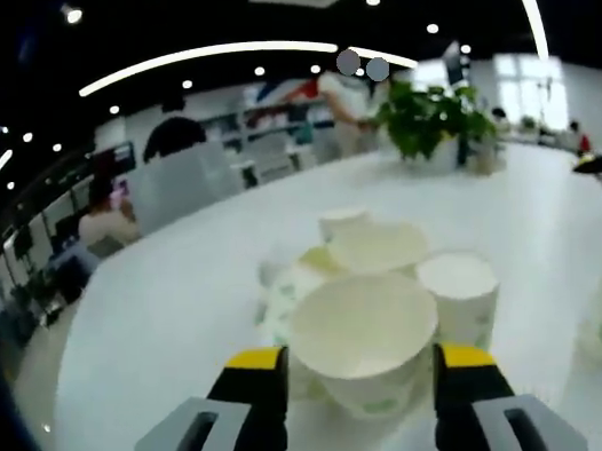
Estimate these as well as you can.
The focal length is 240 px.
<question>Between the cup seen at <364, 333> and the point at <422, 315>, how far is it? Reply in plain English.</question>
<answer>My estimate is 29 mm.</answer>
<question>Between the point at <331, 221> and the point at <171, 305>, how far is it? Reply in plain English.</question>
<answer>My estimate is 272 mm.</answer>
<question>Between the point at <422, 118> and the point at <175, 392>, how far is it? Reply in plain English.</question>
<answer>My estimate is 737 mm.</answer>
<question>Between the point at <222, 93> and the point at <457, 359>, how far is it? Reply in plain English.</question>
<answer>My estimate is 5445 mm.</answer>
<question>How far back is the point at <331, 221> relative to the cup seen at <364, 333>, as seen by the camera? Reply in plain English.</question>
<answer>Looks like 132 mm.</answer>
